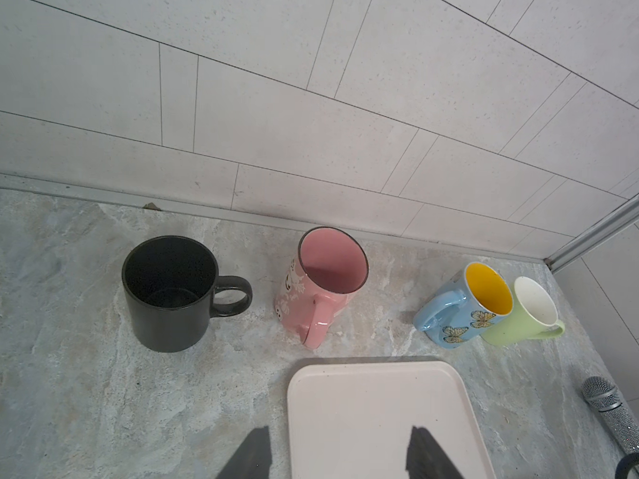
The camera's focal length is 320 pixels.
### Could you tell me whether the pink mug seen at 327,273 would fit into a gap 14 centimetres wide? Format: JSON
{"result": true}

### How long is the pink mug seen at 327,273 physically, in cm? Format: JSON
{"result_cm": 13.1}

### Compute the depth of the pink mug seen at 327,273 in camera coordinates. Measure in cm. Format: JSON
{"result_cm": 41.9}

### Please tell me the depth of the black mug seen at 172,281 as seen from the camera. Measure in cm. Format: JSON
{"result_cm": 36.5}

